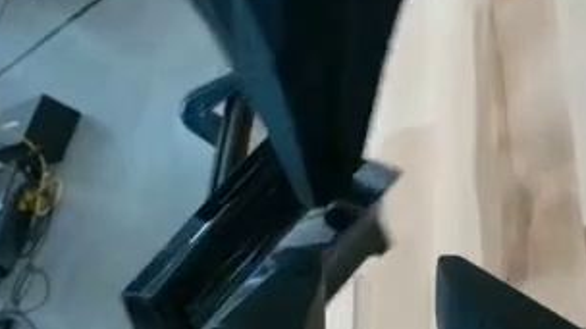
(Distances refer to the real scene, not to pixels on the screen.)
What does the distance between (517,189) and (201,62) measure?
7.963ft

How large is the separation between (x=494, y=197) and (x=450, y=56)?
11.9 cm

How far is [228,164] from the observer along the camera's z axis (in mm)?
535

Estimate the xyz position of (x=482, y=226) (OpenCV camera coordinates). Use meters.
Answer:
(0.107, 0.035, 0.346)

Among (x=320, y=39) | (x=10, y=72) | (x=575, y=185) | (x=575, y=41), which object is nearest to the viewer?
(x=320, y=39)

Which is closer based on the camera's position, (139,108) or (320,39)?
(320,39)

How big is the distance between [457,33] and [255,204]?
1.038 feet

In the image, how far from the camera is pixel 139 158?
8.709 ft

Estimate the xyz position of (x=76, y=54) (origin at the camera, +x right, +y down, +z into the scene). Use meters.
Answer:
(-1.285, -0.655, 3.799)

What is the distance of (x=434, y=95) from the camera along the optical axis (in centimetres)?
41.7

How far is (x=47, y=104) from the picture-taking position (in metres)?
3.234

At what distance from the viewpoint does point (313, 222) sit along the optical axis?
14.2cm

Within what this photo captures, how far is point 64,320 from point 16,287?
1.921ft

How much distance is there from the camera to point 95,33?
3.724m

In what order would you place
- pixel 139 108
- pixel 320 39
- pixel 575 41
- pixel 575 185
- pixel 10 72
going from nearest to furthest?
pixel 320 39 → pixel 575 185 → pixel 575 41 → pixel 139 108 → pixel 10 72

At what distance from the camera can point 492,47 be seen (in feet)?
1.312

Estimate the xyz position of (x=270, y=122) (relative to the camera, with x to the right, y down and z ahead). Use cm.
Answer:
(-0.5, -1.0, 14.1)

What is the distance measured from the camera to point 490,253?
13.20 inches

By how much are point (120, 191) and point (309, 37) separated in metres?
2.618

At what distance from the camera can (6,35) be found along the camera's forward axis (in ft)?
16.185

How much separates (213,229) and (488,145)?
257 millimetres

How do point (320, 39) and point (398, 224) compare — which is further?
point (398, 224)
